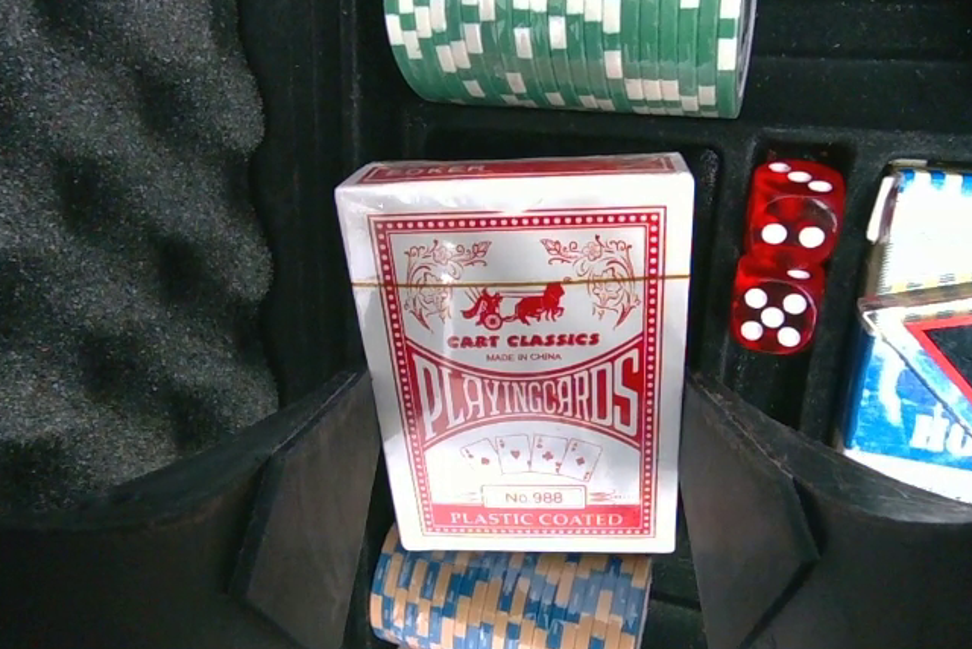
[request] Tell me how far the end effector's fingertips are from the red die located at 775,294. Use centimetres.
[reply] 5.8 cm
[request] How far does the red-backed card deck located at 520,257 sit from the gripper fingertips, in centimetres?
[reply] 4.1 cm
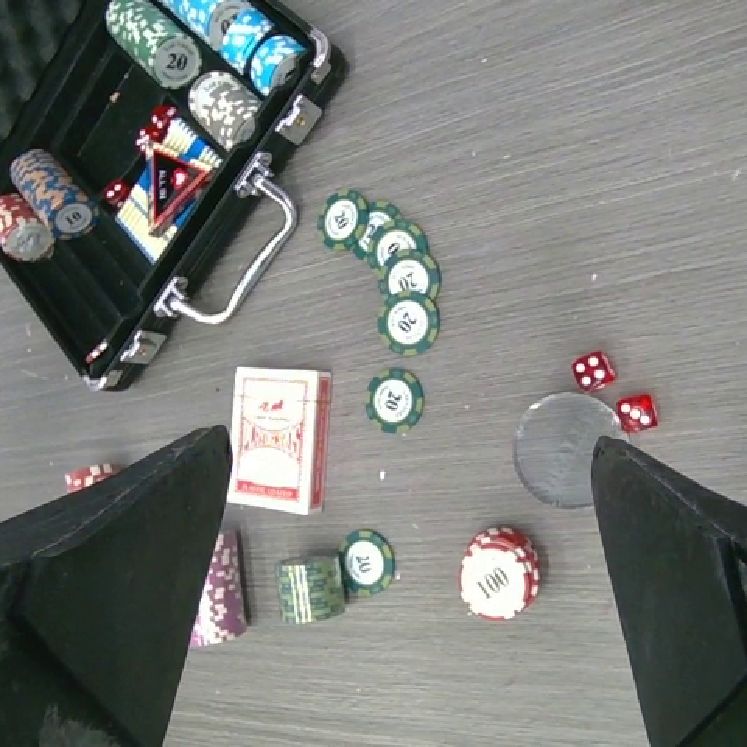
[request] Tell me how far the end effector's fingertips are from the case handle located at 175,307. Use centimetres.
[reply] 36.1 cm
[request] How far does the purple chip roll located at 220,618 sit from the gripper fingertips, in centimetres?
[reply] 33.8 cm
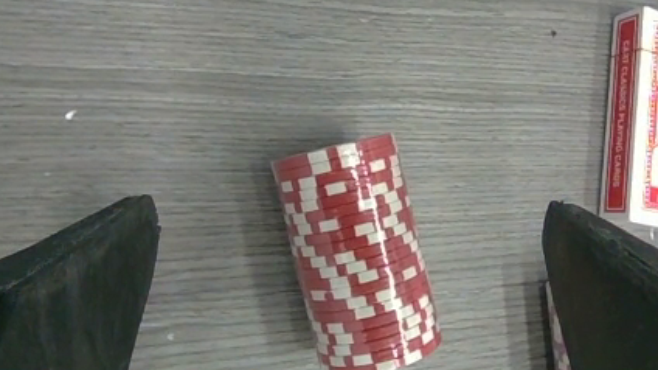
[request] Tell me how far the end effector's fingertips are from the red chip roll located at 343,195. Use centimetres.
[reply] 4.6 cm
